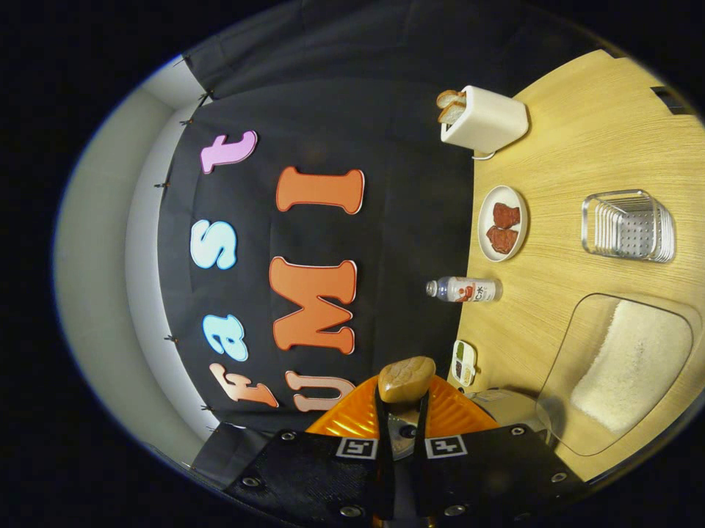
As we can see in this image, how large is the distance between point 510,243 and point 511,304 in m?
0.168

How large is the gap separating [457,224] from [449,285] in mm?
311

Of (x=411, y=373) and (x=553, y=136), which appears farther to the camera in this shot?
(x=553, y=136)

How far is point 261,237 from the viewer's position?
745 millimetres

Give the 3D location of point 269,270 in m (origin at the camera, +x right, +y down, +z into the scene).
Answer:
(-0.282, 0.025, 0.758)

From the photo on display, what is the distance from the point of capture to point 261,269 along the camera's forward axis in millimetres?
762

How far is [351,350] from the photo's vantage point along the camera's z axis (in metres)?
0.793

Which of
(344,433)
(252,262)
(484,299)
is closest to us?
(344,433)

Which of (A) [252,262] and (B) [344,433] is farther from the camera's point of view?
(A) [252,262]

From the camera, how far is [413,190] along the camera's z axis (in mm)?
688

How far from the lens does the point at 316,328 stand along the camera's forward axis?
0.783 m

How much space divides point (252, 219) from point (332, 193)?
11.43 inches

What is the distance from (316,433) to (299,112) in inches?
37.13

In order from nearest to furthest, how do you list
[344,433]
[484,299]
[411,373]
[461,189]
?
[344,433], [411,373], [484,299], [461,189]

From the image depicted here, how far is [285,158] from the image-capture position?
700 mm

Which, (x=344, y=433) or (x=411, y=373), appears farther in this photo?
(x=411, y=373)

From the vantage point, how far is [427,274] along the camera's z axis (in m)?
0.731

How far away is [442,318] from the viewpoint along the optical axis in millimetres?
756

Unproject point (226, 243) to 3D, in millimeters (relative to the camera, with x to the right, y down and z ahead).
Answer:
(-464, -83, 759)

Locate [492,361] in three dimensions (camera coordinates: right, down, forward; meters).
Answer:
(0.367, 0.308, 0.498)

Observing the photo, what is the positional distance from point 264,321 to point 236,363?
0.316m

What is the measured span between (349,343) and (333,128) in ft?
2.785

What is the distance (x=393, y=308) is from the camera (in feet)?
2.485
